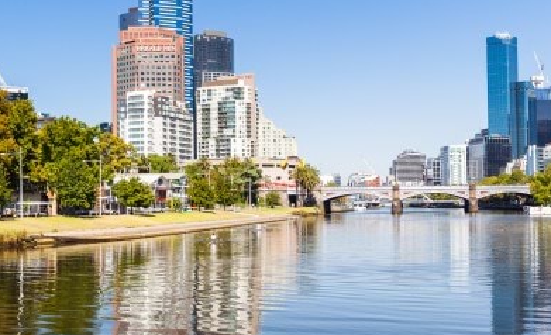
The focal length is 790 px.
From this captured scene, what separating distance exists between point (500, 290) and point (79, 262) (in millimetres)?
36596

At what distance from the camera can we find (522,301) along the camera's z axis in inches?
1549

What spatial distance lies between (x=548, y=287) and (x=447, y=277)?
7.97m

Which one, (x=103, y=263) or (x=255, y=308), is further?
(x=103, y=263)

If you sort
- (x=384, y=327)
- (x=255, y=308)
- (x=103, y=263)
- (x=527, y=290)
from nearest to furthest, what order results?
(x=384, y=327)
(x=255, y=308)
(x=527, y=290)
(x=103, y=263)

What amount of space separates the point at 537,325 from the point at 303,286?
17669 millimetres

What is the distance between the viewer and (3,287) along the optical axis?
46354 millimetres

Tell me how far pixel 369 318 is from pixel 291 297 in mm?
8307

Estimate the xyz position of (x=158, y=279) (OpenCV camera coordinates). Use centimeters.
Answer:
(-768, 739, 5181)

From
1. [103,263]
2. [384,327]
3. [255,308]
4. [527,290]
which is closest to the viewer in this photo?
[384,327]

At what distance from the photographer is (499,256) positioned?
70.9 metres

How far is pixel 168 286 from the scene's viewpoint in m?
47.5

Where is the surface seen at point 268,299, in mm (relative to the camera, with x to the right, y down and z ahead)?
(-361, 6802, 40564)

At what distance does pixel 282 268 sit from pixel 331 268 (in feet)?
12.4

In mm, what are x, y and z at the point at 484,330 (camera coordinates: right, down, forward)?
(8112, 6345, 30611)

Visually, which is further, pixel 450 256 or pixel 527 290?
pixel 450 256

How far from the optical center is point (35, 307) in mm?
37482

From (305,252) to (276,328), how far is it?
47.8 meters

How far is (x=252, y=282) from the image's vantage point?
49.6 metres

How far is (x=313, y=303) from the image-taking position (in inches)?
1529

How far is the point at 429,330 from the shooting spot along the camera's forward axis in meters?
30.6

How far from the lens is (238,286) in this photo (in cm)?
4709
